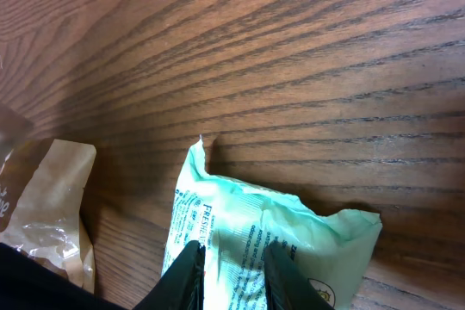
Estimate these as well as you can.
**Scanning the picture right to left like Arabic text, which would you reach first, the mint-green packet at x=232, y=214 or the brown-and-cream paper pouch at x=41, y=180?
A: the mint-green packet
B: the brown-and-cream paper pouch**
A

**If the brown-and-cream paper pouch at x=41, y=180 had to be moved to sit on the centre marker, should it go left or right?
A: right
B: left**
A

